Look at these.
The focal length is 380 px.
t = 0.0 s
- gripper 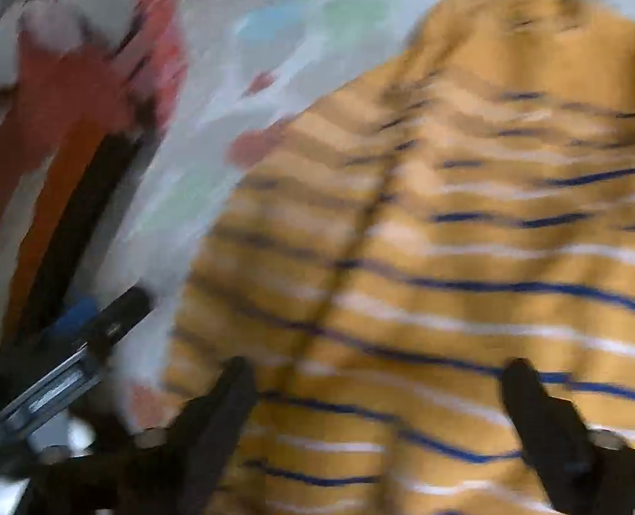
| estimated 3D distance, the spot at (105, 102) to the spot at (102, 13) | 15.1 inches |
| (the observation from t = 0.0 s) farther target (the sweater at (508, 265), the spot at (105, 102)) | The spot at (105, 102) |
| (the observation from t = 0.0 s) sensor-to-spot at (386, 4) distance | 14.1 inches |
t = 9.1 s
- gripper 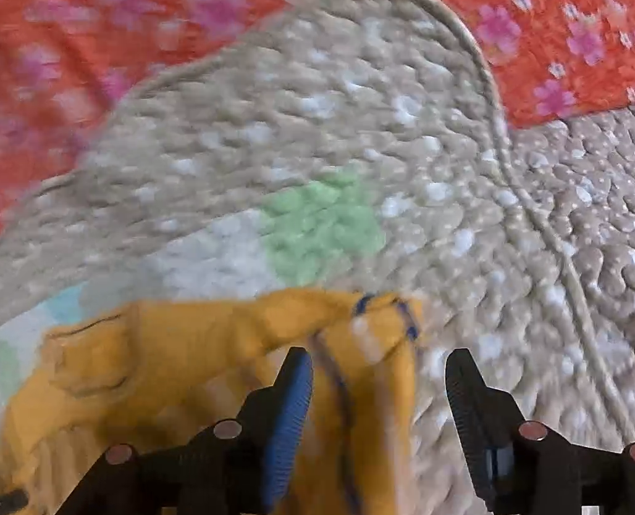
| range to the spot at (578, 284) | 5.9 inches |
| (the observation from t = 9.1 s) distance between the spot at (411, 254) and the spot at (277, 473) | 5.8 inches |
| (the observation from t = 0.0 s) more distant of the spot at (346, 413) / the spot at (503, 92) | The spot at (503, 92) |
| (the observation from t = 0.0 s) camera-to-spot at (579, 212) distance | 6.3 inches |
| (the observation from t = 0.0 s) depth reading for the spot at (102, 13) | 44.1 inches |
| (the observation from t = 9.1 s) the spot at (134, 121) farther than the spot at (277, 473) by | 5.4 inches |
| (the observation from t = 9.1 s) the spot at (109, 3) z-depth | 7.0 inches |
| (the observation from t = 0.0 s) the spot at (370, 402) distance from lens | 6.7 inches |
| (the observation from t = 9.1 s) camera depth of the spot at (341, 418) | 5.8 inches |
